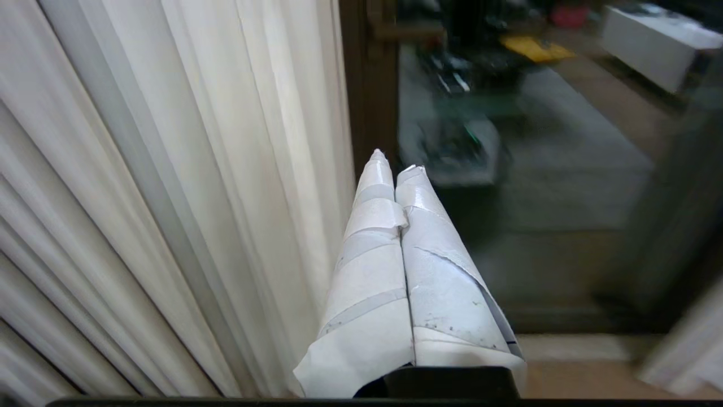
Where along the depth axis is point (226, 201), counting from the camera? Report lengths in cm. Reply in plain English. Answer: From the lens, point (226, 201) is about 62.1 cm away.
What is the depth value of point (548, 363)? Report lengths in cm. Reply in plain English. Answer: The range from the camera to point (548, 363) is 115.8 cm.
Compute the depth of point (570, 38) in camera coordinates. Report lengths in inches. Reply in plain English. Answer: The depth of point (570, 38) is 27.1 in.
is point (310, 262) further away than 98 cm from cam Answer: No.
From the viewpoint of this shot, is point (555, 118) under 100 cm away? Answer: Yes.
